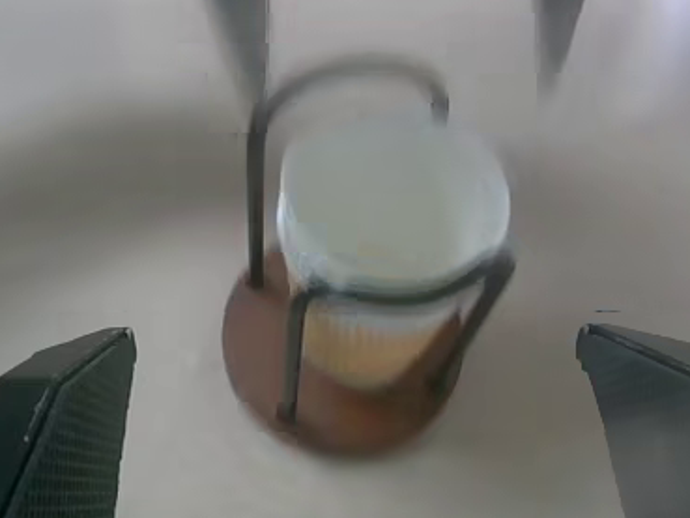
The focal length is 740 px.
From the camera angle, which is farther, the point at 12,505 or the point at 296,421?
the point at 296,421

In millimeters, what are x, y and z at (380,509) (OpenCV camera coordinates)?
(13, 97, 283)

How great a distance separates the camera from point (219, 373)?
0.304 m

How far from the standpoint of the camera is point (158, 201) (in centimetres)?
34.2

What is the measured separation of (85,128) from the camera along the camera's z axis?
0.359m

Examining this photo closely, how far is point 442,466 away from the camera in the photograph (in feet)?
0.965

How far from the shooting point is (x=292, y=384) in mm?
291

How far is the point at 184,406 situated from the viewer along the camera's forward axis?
0.970 feet

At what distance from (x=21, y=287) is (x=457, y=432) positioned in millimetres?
197

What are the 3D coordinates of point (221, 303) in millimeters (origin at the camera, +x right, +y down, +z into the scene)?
(-54, 20, 320)

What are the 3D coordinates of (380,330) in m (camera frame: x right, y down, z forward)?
(0.011, 0.024, 0.245)

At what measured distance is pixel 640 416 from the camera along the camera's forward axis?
3.53 inches

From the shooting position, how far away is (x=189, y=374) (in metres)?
0.302

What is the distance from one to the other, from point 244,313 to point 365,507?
9.5 cm

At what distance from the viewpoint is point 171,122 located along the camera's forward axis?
364 millimetres

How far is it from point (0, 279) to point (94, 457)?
265 mm

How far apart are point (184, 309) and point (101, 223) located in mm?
59

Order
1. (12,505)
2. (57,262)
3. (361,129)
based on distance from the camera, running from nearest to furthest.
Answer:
(12,505) → (361,129) → (57,262)

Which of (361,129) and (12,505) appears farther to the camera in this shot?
(361,129)

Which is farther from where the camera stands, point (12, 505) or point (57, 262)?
point (57, 262)

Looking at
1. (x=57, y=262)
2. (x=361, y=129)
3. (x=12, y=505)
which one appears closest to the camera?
(x=12, y=505)

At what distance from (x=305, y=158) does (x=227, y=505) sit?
13.7 centimetres
